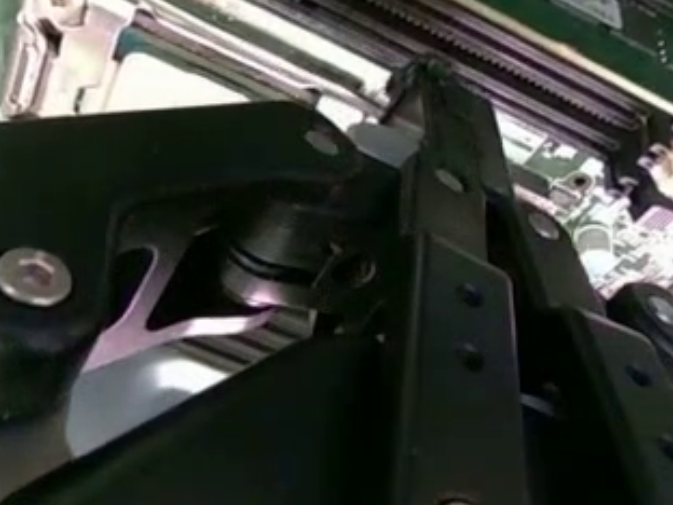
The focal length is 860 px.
[INFO] depth separation the spot at pixel (570, 96) to the spot at pixel (100, 404): 8.9 centimeters
[INFO] closer to viewer the spot at pixel (527, 29) vs the spot at pixel (33, 493): the spot at pixel (33, 493)
[INFO] the spot at pixel (48, 275) camera depth: 7.7 centimeters
[INFO] the spot at pixel (639, 26) distance to camera: 13.8 centimeters
